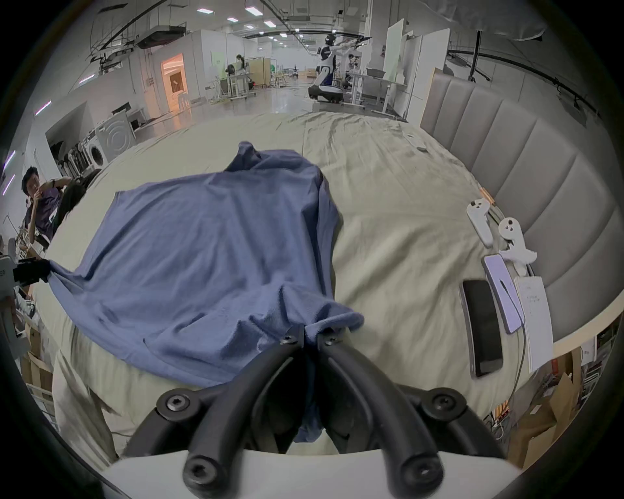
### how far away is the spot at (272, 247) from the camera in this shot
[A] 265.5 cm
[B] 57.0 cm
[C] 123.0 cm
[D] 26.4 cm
D

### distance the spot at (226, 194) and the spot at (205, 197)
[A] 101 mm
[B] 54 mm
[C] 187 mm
B

